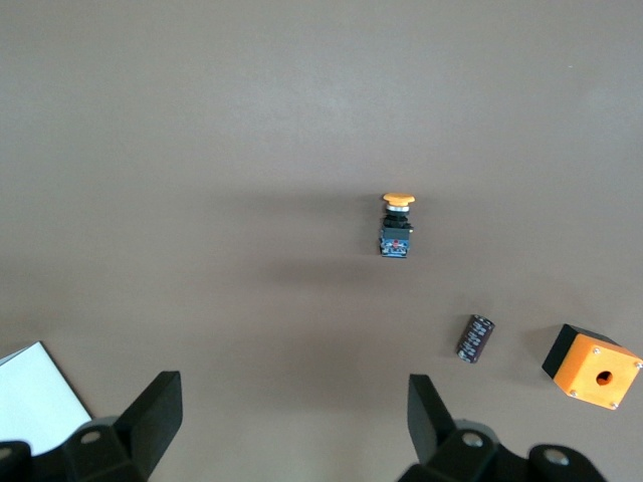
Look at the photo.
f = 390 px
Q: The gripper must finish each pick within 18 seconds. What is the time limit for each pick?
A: 18 seconds
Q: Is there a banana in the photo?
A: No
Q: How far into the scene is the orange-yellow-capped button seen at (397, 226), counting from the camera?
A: around 49 cm
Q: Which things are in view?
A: Capped push button, dark cylinder, orange and black box, white flat-faced object, gripper fingers
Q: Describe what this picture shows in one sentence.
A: A black two-fingered gripper is above a plain grey surface holding a push button with an orange-yellow cap, a small dark cylinder, an orange and black box with a hole, and a white flat-faced object.
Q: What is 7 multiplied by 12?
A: 7 multiplied by 12 is 84.
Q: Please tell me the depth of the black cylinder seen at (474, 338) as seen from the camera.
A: around 53 cm
